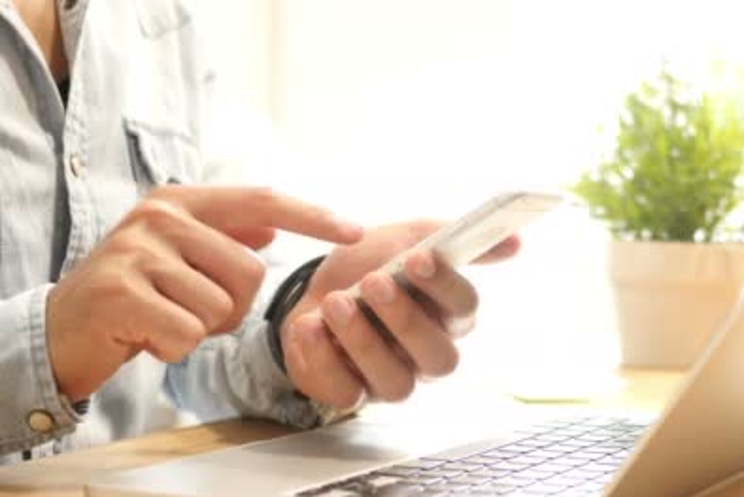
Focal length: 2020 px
(1) Which one is deeper in the image, the laptop keyboard or the white ceramic pot?
Solution: the white ceramic pot
(2) Is the breadth of the white ceramic pot smaller than 60 mm?
Solution: no
(3) Distance of the smartphone from the lens? Roughly is fine.
Solution: 1086 mm
